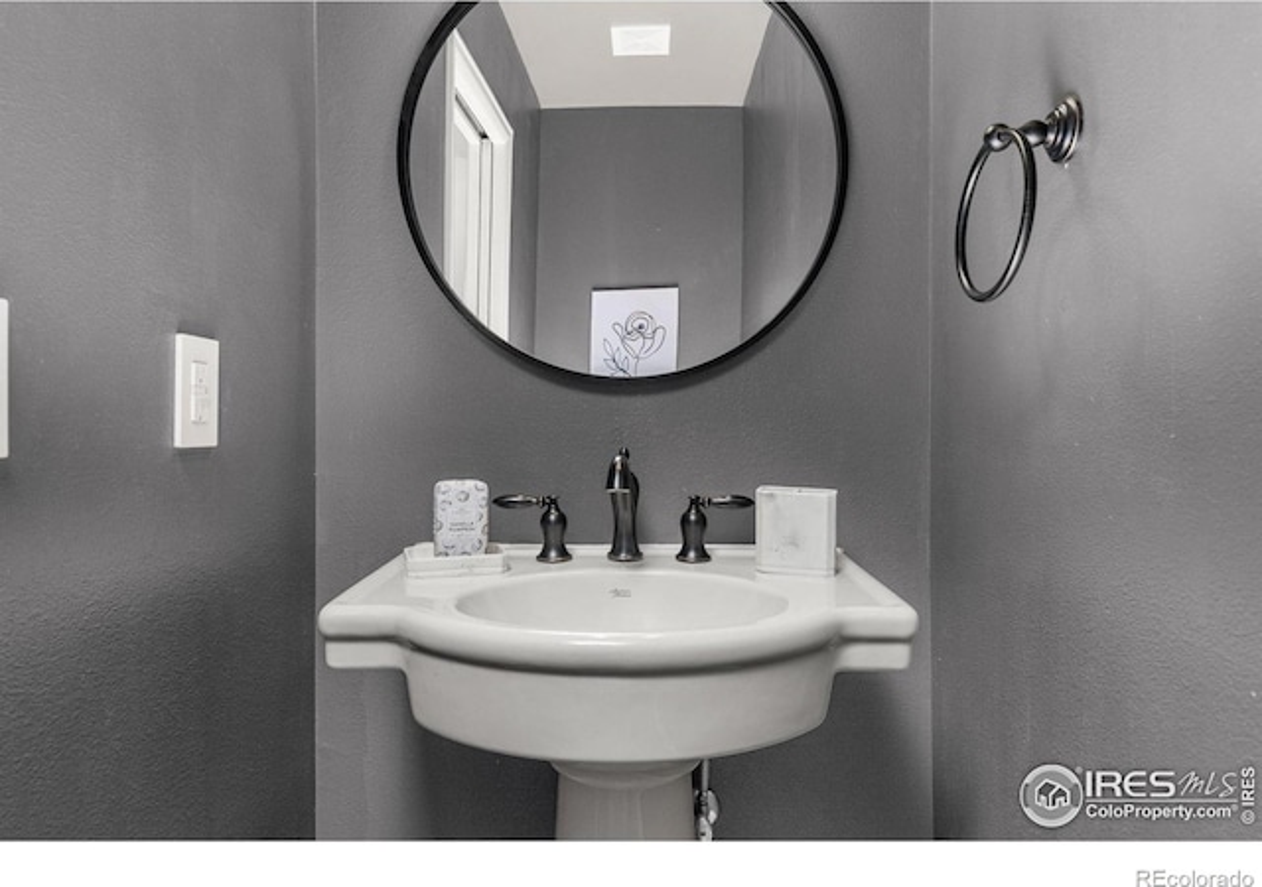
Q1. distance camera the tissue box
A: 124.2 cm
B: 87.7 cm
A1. A

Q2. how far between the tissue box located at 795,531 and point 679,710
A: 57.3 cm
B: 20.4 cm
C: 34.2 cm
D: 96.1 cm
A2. C

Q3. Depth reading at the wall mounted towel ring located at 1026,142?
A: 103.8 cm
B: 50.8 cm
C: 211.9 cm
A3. A

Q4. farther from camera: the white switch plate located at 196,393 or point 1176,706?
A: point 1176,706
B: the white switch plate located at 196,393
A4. B

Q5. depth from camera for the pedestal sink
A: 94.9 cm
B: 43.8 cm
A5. A

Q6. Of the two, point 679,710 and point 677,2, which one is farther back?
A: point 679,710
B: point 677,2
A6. B

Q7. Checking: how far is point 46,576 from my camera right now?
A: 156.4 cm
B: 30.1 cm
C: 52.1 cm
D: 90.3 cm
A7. D

